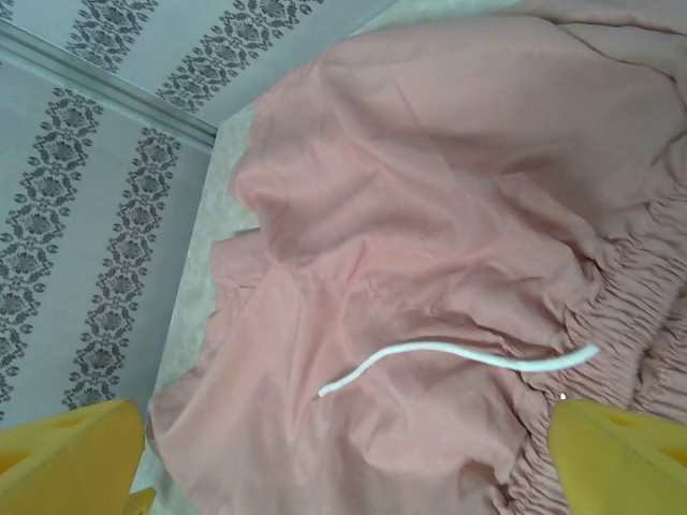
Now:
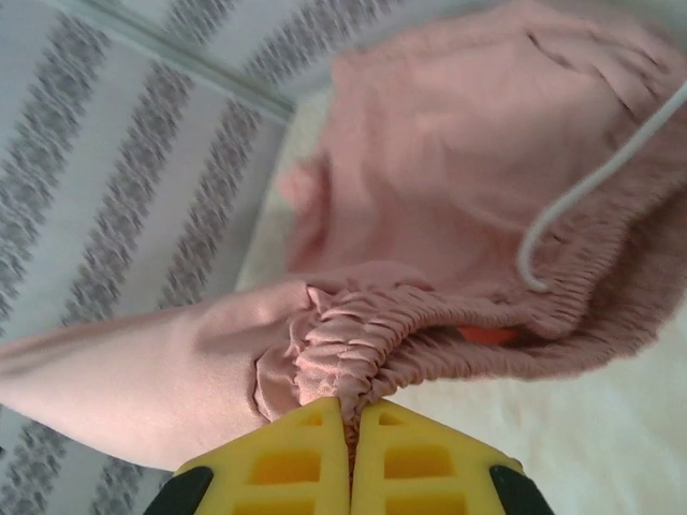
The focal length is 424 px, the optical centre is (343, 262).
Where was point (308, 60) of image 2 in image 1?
[227, 73]
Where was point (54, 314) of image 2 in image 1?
out of view
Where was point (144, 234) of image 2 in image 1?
[54, 272]
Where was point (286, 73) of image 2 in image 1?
[203, 91]
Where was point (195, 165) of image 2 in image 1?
[110, 194]
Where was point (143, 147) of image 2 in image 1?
[47, 176]
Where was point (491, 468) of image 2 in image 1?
on the gripper
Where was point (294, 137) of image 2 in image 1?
[219, 155]
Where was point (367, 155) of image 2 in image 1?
[308, 136]
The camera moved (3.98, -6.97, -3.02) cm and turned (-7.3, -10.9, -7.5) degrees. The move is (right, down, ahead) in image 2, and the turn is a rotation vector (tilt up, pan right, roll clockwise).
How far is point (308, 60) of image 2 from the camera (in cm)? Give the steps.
In image 1: (227, 73)
Lens distortion: small
Corrected for the turn = (227, 73) rotated by (7.3, 10.9, 7.5) degrees = (335, 2)
Parallax in y = 2 - 60 = -58 px
Pixels from centre = 2 - 262 = -260 px
Depth = (focal length × move down - pixels from centre × move ahead) / parallax = (424 × (-6.97) - (-260) × (-3.02)) / (-58) = (-2955.28 - 785.2) / (-58) = -3740.48 / (-58) = 64.5 cm
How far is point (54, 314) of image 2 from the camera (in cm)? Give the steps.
In image 1: out of view, so can't triangulate
Depth by eye ≈ 66.1 cm
